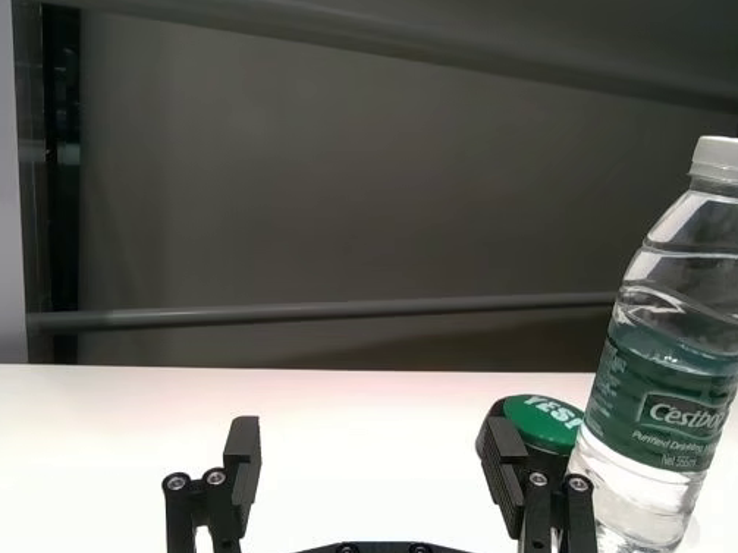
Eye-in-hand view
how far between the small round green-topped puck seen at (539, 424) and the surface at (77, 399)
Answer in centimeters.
roughly 30.3 centimeters

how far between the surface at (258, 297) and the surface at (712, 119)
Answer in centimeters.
roughly 91.1 centimeters

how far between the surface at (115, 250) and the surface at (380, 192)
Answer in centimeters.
roughly 39.5 centimeters

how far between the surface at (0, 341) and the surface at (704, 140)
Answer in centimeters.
roughly 46.4 centimeters

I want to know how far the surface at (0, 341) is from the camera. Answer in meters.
Somewhere near 0.414 meters.

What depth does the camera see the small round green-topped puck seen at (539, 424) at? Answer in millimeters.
I'd estimate 362 millimeters.

